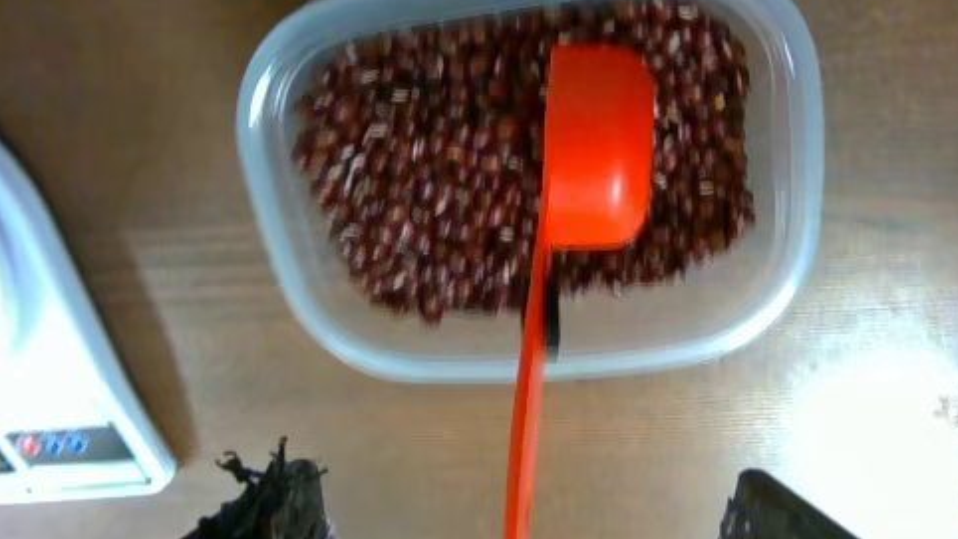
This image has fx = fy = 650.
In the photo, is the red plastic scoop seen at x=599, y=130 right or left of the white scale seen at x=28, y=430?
right
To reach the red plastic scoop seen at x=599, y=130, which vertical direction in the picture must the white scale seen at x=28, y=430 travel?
up
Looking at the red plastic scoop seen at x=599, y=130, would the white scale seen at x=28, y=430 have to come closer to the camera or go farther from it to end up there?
closer
